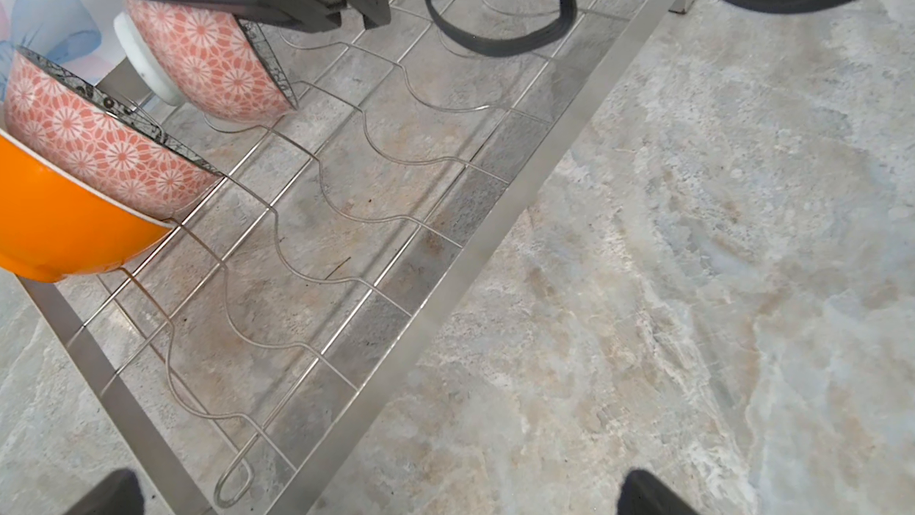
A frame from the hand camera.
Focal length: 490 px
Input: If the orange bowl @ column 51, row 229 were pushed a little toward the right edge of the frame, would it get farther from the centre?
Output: No.
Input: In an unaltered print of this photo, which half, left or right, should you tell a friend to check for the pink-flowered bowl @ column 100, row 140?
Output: Left.
